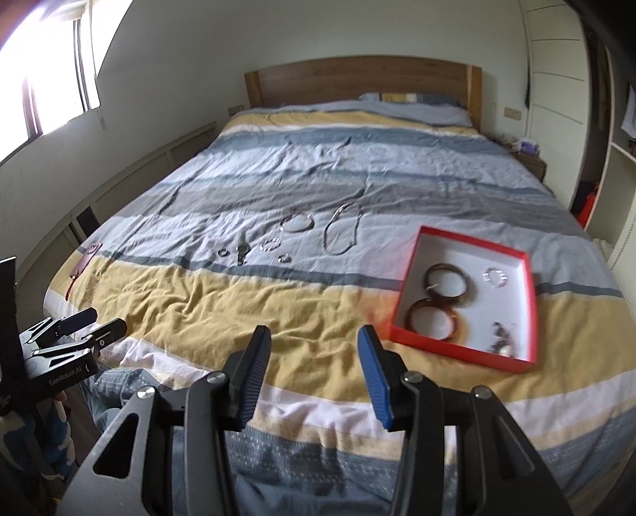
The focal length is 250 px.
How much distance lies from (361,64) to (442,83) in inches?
24.26

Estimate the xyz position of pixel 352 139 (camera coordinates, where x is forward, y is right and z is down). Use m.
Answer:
(0.978, 0.174, -0.575)

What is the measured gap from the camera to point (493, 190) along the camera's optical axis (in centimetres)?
54.4

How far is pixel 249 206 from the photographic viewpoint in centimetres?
58.3

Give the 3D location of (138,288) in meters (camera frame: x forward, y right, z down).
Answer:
(0.415, -0.370, 0.045)

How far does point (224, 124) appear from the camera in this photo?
1.932 meters

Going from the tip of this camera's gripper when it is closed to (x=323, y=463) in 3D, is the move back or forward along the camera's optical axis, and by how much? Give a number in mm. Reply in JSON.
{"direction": "forward", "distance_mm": 53}

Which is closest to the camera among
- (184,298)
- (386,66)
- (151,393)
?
(151,393)

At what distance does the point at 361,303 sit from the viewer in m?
0.332

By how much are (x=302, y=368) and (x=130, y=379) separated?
24.7cm

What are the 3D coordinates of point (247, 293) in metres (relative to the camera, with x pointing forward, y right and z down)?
(0.371, -0.104, 0.041)

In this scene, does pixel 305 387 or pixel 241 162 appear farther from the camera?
pixel 241 162

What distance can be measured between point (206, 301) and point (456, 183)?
0.682m

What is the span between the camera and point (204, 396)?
6.4 centimetres

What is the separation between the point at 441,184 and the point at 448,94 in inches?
54.76

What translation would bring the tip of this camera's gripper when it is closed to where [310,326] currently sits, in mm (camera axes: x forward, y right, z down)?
(187, -6, 42)

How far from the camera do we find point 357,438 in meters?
0.193

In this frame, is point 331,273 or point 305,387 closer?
point 305,387

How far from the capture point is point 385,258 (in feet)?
1.294

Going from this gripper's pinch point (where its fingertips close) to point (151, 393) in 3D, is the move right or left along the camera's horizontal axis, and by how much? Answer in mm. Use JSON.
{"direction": "left", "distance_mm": 56}

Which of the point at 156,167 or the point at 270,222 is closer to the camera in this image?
the point at 270,222

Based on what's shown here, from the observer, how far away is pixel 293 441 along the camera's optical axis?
197mm

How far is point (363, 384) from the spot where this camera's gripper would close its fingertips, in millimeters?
158

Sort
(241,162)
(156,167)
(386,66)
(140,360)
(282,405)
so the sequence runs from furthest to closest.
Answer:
(156,167)
(386,66)
(241,162)
(140,360)
(282,405)

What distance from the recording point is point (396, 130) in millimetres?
1060

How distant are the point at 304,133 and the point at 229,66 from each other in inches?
50.79

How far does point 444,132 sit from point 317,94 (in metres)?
1.029
